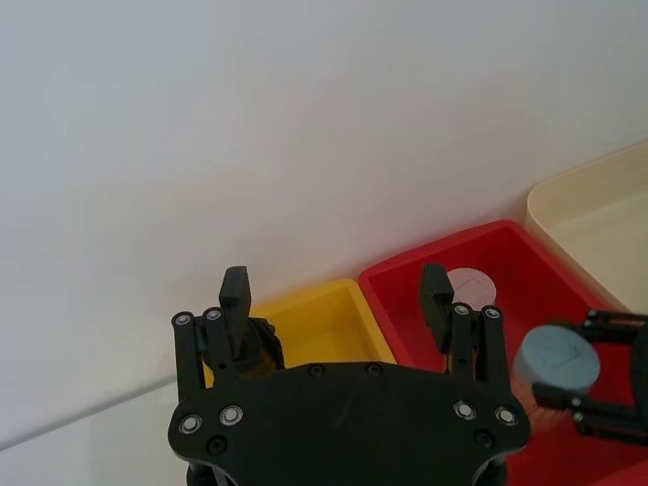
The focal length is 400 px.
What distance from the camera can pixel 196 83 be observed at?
0.247m

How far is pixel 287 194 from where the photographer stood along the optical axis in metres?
0.324

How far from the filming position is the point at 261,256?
13.78 inches

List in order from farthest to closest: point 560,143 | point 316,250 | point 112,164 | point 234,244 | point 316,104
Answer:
point 560,143 > point 316,250 > point 234,244 > point 316,104 > point 112,164

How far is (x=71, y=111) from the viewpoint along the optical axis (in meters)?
0.227

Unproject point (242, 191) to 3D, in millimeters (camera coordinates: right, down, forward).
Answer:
(-62, -40, 305)

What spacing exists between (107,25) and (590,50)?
0.408 meters

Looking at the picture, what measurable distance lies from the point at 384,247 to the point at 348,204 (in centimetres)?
7.9

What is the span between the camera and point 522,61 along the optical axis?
0.345 metres

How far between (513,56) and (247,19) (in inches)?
9.15

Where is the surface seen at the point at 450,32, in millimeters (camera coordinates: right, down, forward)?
(96, -160, 299)

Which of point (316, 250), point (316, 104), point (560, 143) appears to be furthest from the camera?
point (560, 143)

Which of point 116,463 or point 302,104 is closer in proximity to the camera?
point 302,104

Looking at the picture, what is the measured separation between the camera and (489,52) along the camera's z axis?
0.325 metres

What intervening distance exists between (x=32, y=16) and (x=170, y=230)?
0.481 feet

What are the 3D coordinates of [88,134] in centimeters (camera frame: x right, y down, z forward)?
(-14.1, -6.6, 23.7)

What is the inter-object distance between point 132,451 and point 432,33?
18.71 inches

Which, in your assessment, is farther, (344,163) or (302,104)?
(344,163)

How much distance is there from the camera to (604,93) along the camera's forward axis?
41.7 centimetres

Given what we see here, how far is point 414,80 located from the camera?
0.311 meters

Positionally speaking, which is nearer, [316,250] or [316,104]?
[316,104]

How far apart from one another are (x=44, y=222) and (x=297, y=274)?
206mm

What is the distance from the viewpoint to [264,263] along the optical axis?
35.7 cm
